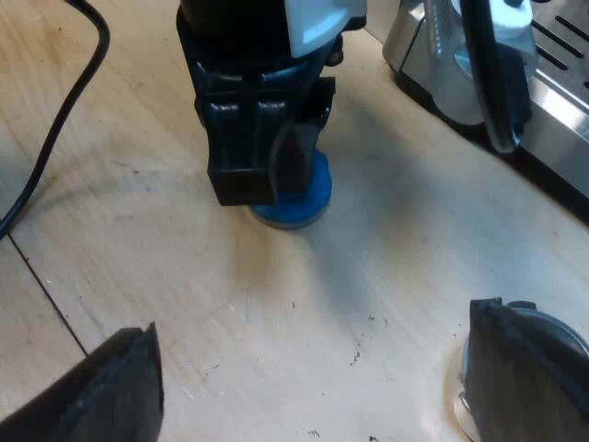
The camera sees pixel (204, 64) at a depth of eight inches.
The distance of pixel (303, 382) from pixel (204, 64) is about six inches.
The difference in camera distance, pixel (420, 166) minus pixel (303, 382), is three inches.
From pixel (7, 212) to pixel (152, 320) it is four inches.
